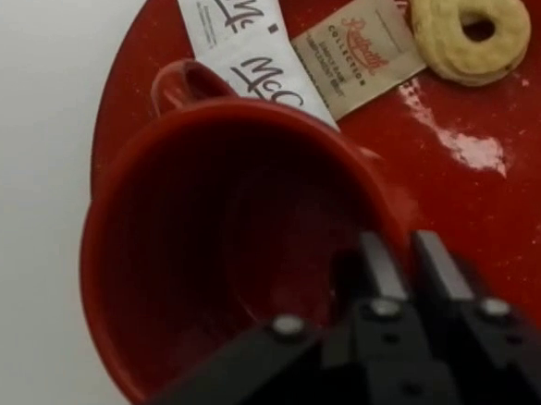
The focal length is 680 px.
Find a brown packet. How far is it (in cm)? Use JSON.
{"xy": [360, 49], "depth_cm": 29.4}
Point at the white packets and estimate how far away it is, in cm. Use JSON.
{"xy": [265, 64], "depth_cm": 29.3}
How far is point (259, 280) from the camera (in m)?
0.249
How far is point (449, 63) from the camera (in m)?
0.278
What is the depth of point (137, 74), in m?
0.301
